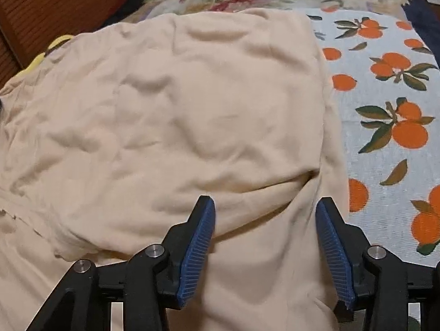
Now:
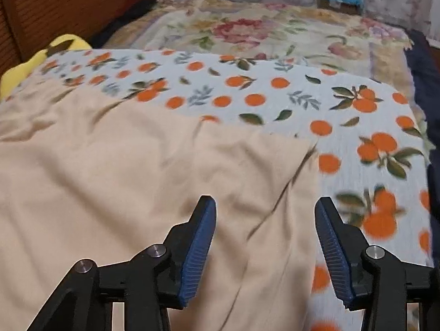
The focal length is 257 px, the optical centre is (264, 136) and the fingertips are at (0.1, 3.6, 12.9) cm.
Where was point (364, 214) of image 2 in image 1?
[391, 123]
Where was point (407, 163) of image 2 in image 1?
[425, 76]
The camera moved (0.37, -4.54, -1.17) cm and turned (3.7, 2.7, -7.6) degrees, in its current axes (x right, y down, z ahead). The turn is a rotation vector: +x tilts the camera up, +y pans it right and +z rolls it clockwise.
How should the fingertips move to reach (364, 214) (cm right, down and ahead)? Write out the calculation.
Match in image 1: (391, 123)
Lens distortion: too large to triangulate
Depth ≈ 18.0 cm
Right of the camera ≈ 7.7 cm
Down from the camera ≈ 5.9 cm
Offset = (right, down, depth) − fingertips = (7.7, 5.9, 18.0) − (0.1, 3.6, 12.9) = (7.6, 2.3, 5.1) cm
Between the fingers? no
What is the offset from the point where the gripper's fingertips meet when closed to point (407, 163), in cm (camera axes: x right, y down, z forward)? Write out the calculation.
Match in image 1: (425, 76)
Lens distortion: too large to triangulate
Depth ≈ 20.8 cm
Right of the camera ≈ 13.1 cm
Down from the camera ≈ 2.4 cm
Offset = (right, down, depth) − fingertips = (13.1, 2.4, 20.8) − (0.1, 3.6, 12.9) = (13.0, -1.2, 7.9) cm
Between the fingers? no
